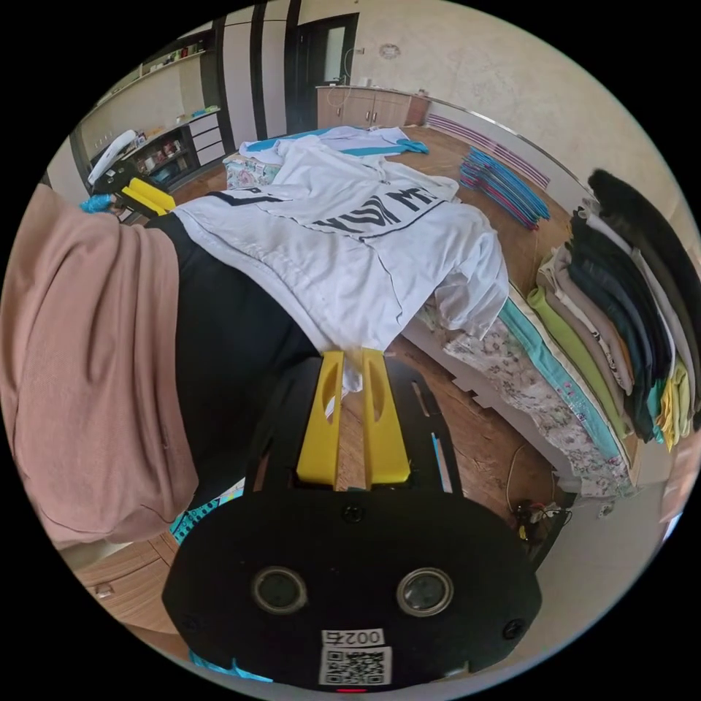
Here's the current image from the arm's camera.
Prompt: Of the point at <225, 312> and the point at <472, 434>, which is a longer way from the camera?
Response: point at <472, 434>

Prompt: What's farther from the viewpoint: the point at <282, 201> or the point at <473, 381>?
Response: point at <473, 381>

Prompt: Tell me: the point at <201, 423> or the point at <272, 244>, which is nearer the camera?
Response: point at <201, 423>

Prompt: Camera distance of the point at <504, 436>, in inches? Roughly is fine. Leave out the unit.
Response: 39

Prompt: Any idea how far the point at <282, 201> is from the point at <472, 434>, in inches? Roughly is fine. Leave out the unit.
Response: 52

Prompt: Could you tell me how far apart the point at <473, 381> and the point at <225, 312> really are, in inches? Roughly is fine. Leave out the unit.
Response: 42

